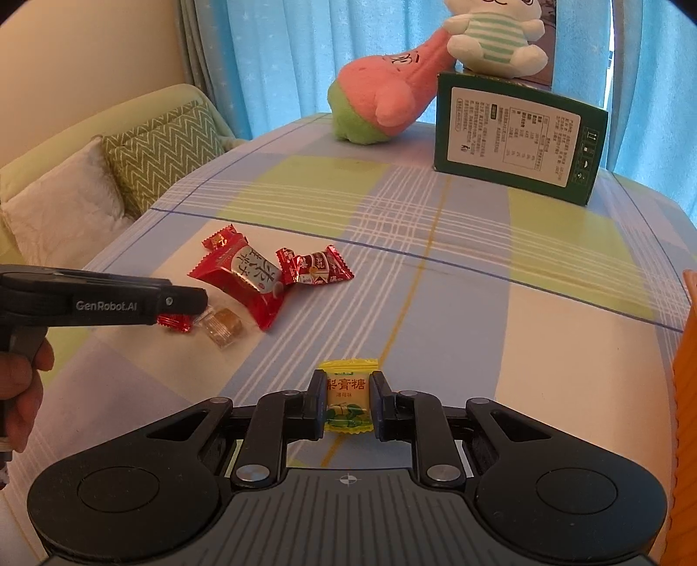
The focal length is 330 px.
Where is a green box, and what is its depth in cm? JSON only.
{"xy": [519, 135], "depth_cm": 29.6}
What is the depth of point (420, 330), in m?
0.21
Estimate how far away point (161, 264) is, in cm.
27.7
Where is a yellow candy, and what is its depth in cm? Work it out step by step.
Position in the image: (348, 401)
Endpoints: (349, 358), (349, 434)
Size in the image = 434 - 358 = 76 px
Actual size: about 3.2 cm
Distance = focal length * actual size / size in the image = 330 * 3.2 / 76 = 13.9 cm
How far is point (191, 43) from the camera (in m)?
0.97
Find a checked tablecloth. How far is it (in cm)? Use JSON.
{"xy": [478, 226], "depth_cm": 28.3}
